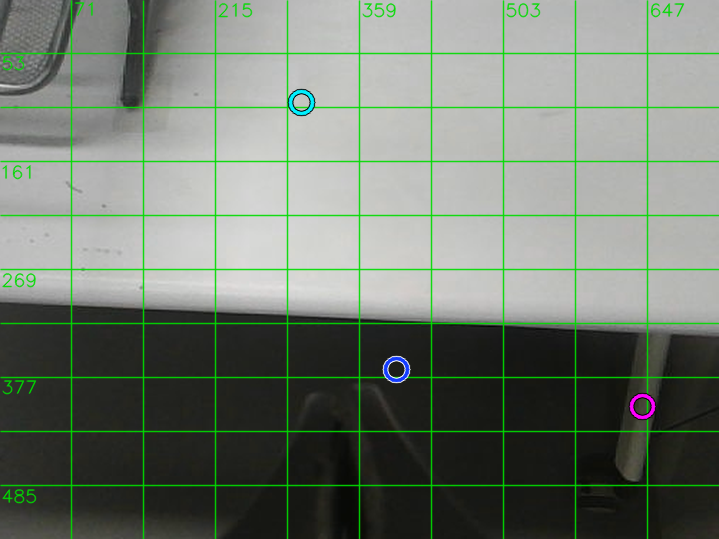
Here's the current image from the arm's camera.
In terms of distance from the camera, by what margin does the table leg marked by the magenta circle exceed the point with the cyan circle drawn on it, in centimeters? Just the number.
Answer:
51.9
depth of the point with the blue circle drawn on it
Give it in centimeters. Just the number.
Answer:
110.8
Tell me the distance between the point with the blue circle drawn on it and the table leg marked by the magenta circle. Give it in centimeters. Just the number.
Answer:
35.5
